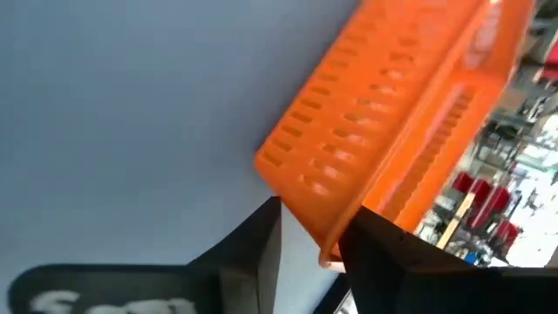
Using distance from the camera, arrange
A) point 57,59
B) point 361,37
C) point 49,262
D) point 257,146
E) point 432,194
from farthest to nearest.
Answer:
point 432,194 → point 257,146 → point 361,37 → point 49,262 → point 57,59

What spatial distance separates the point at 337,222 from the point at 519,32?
155mm

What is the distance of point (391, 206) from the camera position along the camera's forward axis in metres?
0.198

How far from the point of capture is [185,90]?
0.102 metres

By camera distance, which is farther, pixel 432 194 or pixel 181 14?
pixel 432 194

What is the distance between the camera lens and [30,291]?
0.036 meters

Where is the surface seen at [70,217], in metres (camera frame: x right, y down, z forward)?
(-0.070, 0.020, 0.094)

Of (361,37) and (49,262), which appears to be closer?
(49,262)

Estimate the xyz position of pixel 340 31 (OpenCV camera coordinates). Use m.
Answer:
(0.032, -0.068, 0.150)

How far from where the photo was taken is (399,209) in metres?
0.196

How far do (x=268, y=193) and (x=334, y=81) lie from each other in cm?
7.9

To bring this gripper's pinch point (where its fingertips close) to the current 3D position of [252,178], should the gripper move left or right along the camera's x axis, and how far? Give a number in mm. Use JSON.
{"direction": "left", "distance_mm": 26}

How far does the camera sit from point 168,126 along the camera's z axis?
10.4cm

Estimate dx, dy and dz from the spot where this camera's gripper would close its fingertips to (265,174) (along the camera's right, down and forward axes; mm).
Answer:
(-17, -12, 13)

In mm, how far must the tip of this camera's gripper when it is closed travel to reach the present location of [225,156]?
47

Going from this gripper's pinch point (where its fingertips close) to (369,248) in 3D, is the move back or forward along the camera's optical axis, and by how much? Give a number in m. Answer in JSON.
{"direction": "back", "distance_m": 0.035}

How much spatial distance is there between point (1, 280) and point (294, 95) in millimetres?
132

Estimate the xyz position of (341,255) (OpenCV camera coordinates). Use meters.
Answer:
(0.021, 0.033, 0.097)

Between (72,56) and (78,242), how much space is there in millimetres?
64

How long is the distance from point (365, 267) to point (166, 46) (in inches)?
3.55

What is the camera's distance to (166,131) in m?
0.104

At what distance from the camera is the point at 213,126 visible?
0.119m

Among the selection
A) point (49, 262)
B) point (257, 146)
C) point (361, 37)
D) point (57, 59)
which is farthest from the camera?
point (257, 146)

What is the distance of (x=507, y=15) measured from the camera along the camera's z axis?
14.5 centimetres

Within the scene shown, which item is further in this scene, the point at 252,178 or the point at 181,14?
the point at 252,178

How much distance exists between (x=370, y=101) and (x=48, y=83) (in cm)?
9.9

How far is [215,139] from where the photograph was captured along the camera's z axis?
4.84 inches
